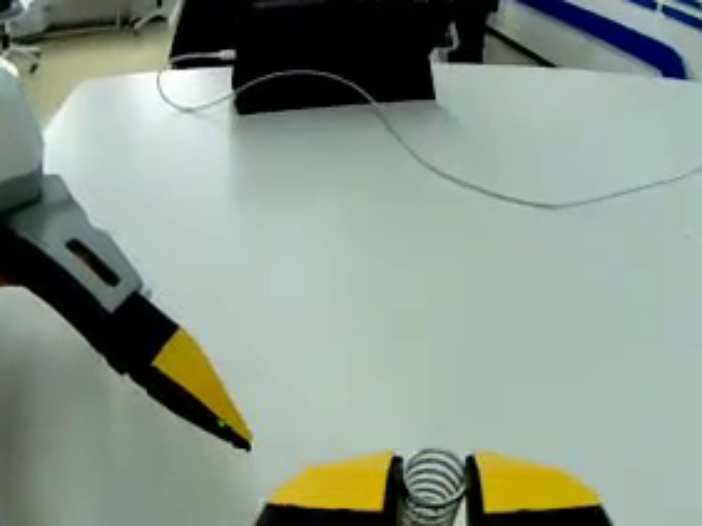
Question: the depth at the spring seen at (434, 504)?
A. 0.075 m
B. 0.118 m
Answer: B

Question: the depth at the spot at pixel (548, 38)?
A. 3.228 m
B. 5.357 m
C. 1.173 m
D. 1.946 m
Answer: A

Question: the depth at the spot at pixel (115, 499)?
A. 0.195 m
B. 0.417 m
C. 0.092 m
D. 0.890 m
Answer: A

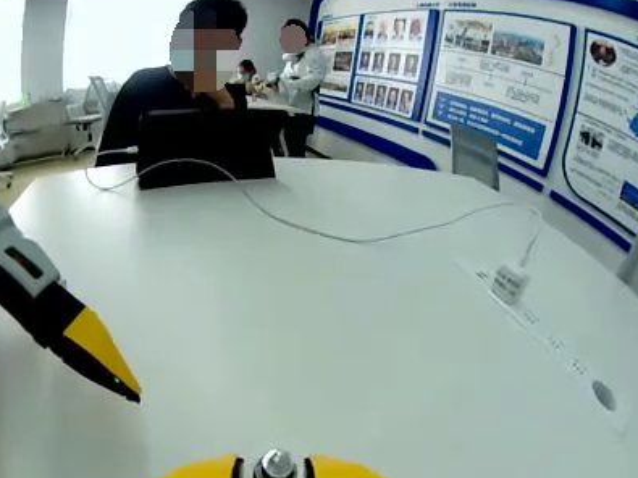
Question: the depth at the spot at pixel (335, 49)?
A. 3.619 m
B. 14.538 m
C. 7.253 m
D. 29.140 m
Answer: A

Question: the depth at the laptop seen at (189, 141)?
A. 0.305 m
B. 1.095 m
C. 0.467 m
D. 0.715 m
Answer: C

Question: the depth at the spot at pixel (105, 401)?
A. 0.151 m
B. 0.254 m
Answer: A

